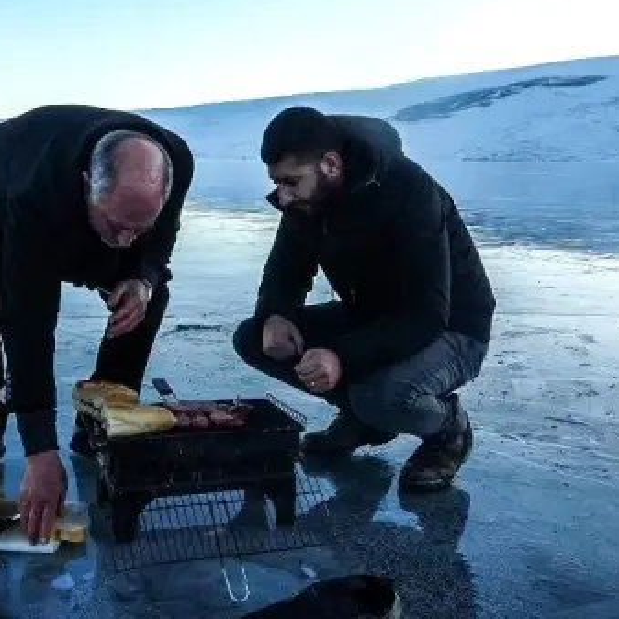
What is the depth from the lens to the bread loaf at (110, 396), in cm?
325.0
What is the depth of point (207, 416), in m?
3.053
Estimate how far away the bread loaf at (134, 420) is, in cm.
292.6
